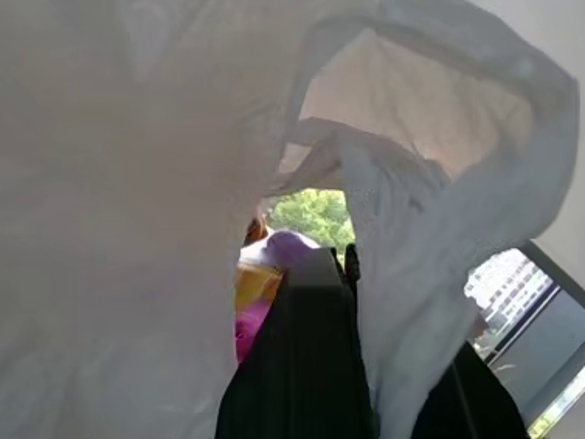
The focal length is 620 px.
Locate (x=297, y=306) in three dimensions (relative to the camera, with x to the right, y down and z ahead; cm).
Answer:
(0.1, 1.1, 7.4)

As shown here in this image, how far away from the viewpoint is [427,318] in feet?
0.223

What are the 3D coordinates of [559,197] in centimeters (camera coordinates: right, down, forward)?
(3.6, -0.3, 8.3)

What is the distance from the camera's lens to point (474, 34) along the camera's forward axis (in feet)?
0.300

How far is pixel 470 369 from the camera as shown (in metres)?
0.066

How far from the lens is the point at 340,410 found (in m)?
0.063

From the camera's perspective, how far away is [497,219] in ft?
0.229

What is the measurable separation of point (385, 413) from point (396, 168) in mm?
30

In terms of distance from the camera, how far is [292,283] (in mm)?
78

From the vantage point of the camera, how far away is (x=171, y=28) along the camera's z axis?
5.09 inches

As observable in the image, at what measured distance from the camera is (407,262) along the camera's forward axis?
0.069 meters

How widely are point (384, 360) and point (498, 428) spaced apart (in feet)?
0.045

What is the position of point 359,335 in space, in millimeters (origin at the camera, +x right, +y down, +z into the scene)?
(8, 14, 71)

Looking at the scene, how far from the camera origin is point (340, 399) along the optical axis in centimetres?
6.3
